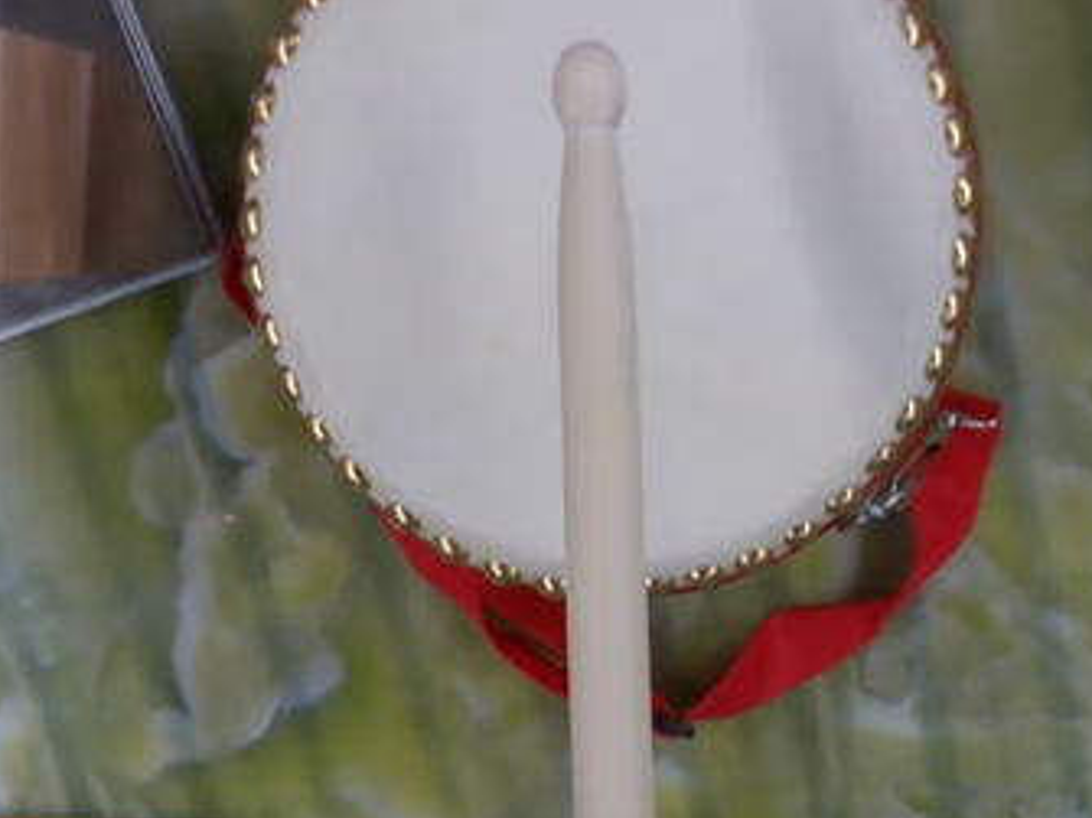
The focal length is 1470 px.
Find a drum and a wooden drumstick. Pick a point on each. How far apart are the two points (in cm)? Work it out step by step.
Drum: at (796, 138), depth ≈ 32.2 cm
Wooden drumstick: at (617, 627), depth ≈ 17.5 cm
Gap in the image plane ≈ 11.1 cm
Depth gap = 32.2 − 17.5 = 14.7 cm
Straight-line distance = √(gap in the image plane² + depth gap²) = √(11.1² + 14.7²) = 18.4 cm
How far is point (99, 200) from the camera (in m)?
0.428
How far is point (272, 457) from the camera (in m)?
0.459
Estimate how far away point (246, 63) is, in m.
0.428
